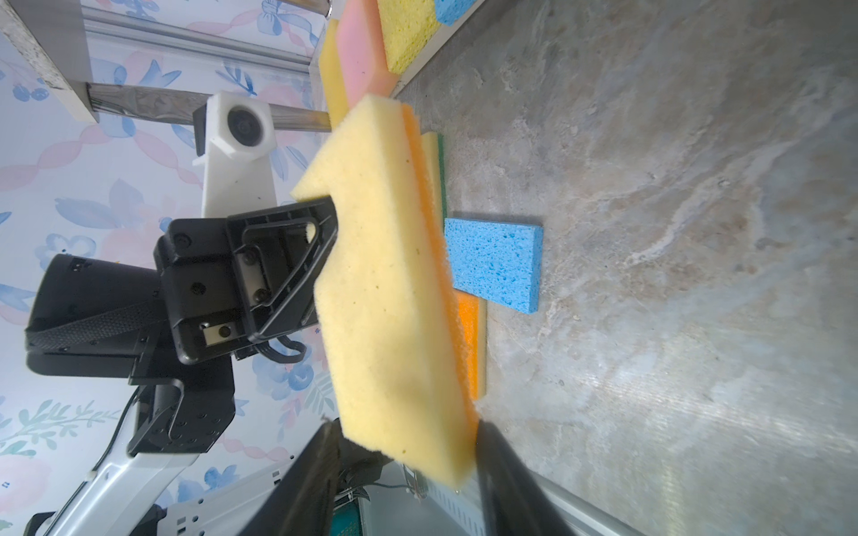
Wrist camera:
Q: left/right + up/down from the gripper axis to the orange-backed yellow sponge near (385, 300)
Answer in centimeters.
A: 0.6cm to the left / 3.0cm up.
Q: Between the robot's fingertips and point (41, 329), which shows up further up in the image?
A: Point (41, 329).
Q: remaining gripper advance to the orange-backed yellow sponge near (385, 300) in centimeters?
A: 3.0cm.
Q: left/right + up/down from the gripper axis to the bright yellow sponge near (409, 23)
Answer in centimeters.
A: 0.7cm to the right / 14.8cm up.
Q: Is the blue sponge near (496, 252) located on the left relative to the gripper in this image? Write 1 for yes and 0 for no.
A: 0
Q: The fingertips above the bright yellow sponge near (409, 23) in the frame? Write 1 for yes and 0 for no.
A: 0.
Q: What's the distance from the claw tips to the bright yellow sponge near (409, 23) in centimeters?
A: 29.9cm.
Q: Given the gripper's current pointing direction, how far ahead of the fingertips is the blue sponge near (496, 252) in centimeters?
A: 20.8cm.
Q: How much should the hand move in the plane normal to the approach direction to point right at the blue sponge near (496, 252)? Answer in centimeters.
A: 9.1cm to the right / 3.2cm down.
